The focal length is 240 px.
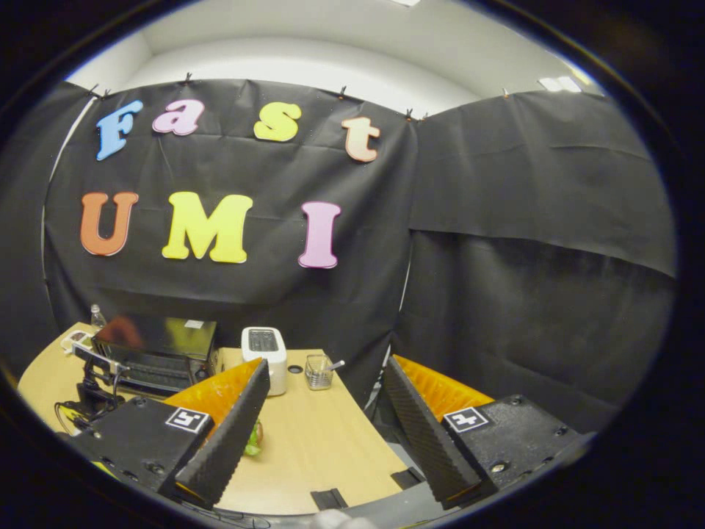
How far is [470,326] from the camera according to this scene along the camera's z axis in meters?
0.738

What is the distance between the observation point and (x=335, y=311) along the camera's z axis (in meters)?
1.038

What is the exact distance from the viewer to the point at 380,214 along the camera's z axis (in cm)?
106.8

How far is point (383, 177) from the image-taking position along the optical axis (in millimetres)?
1032

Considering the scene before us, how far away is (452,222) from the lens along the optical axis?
0.849 m

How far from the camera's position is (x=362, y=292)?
107.5 cm

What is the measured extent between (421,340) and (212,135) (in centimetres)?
136.1

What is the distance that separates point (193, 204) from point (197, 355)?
2.160ft

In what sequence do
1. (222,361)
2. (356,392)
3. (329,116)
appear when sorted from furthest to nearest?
(356,392), (329,116), (222,361)

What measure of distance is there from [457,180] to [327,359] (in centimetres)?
91.0

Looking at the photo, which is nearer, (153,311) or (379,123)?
(153,311)

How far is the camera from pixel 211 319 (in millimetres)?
797

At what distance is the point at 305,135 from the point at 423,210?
65.0 centimetres

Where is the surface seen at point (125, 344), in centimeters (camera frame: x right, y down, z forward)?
(-56.3, 23.1, 34.6)

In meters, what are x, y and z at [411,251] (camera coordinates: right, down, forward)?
(0.287, -0.070, 1.113)

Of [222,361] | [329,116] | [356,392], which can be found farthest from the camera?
[356,392]

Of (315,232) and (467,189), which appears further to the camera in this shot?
(315,232)

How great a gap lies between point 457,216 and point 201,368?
0.994 meters

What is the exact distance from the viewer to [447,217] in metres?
0.874

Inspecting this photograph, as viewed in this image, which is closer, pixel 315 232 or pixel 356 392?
pixel 315 232

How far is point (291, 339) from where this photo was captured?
963 millimetres

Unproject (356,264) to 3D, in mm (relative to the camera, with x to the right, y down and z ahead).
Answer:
(19, -2, 1053)

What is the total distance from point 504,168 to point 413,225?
21.46 inches
